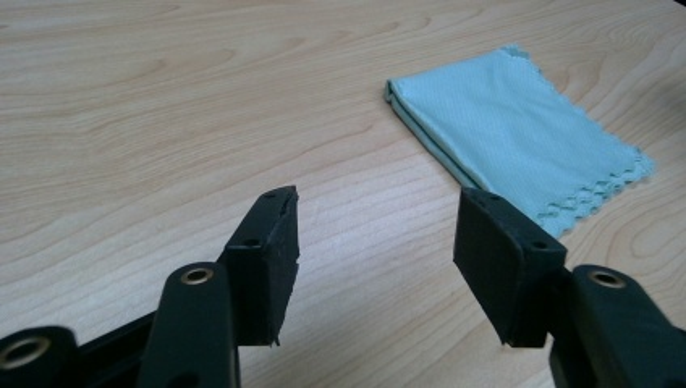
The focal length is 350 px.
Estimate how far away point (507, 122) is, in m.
0.224
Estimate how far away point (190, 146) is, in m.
0.176
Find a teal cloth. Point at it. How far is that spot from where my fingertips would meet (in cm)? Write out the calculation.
Where the fingertips would meet: at (373, 217), depth ≈ 11.4 cm
Teal cloth: at (515, 141), depth ≈ 21.6 cm
Forward = object depth - fingertip depth = 21.6 - 11.4 = 10.2 cm
Right of the fingertips ≈ 9.6 cm
Down from the fingertips ≈ -4.0 cm
Distance = √(forward² + right² + down²) = √(10.2² + 9.6² + (-4.0)²) = 14.6 cm
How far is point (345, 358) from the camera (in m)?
0.129
